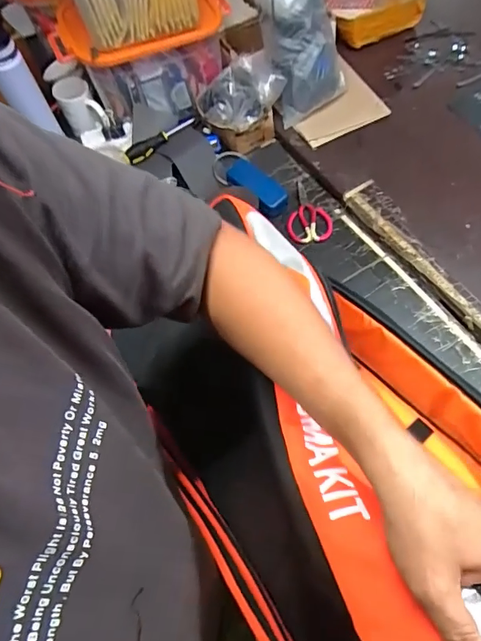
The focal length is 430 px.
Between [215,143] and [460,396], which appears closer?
[460,396]

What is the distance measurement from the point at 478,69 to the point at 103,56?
0.91m

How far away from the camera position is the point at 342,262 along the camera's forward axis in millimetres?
931

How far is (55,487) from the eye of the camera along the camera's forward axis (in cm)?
23.5

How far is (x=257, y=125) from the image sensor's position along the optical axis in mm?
1121

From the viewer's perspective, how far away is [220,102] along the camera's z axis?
3.580 ft

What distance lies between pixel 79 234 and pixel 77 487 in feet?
0.48

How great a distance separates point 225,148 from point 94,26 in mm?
338

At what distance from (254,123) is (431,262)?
1.782 feet

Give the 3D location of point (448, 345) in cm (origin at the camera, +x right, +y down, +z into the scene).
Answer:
(41.2, 5.4, 78.2)

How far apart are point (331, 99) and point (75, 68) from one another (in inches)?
24.07

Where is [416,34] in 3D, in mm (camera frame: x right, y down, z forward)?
(490, -742, 1225)

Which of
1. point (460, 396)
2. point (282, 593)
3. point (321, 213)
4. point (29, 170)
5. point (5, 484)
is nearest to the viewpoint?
point (5, 484)

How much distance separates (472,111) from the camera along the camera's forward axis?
1.08 m

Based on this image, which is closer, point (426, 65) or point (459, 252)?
point (459, 252)

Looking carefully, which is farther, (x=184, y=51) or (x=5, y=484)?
(x=184, y=51)

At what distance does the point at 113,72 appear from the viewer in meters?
1.14

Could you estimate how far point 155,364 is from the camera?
609mm

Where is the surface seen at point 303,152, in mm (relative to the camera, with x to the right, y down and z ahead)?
(170, -393, 1115)

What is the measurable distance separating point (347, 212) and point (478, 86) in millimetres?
514

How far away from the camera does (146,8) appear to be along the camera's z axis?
1.07m

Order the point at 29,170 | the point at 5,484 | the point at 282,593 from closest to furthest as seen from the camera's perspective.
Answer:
1. the point at 5,484
2. the point at 29,170
3. the point at 282,593

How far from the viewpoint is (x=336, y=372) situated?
0.29 m
